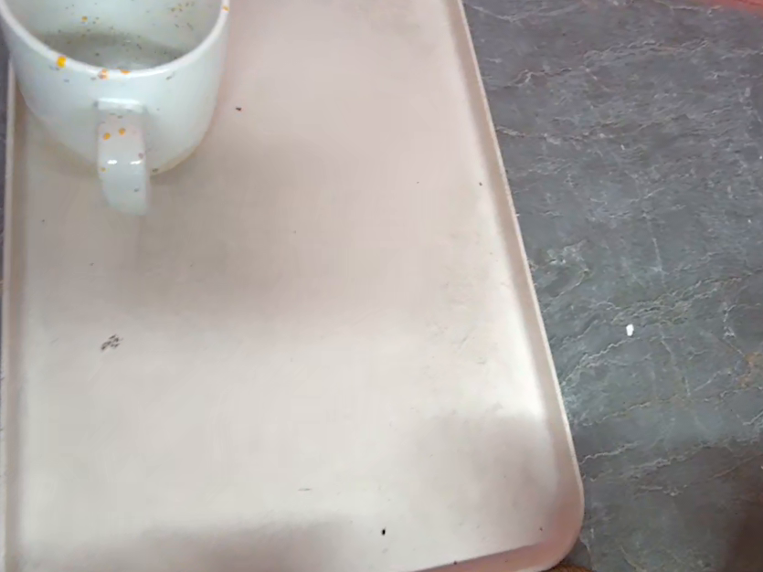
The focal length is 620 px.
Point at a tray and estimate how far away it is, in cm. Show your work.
Position in the image: (262, 387)
Edges: (2, 328), (511, 200)
Size in the image = √((511 - 2)² + (328 - 200)²) = 525 px
Physical size ≈ 27.8 cm
Distance from the camera = focal length · physical size / size in the image = 620 · 27.8 / 525 = 32.8 cm
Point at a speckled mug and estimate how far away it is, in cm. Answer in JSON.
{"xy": [111, 17], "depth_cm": 32.1}
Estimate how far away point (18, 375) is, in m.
0.271
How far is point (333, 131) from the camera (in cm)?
36.7
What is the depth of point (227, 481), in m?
0.284
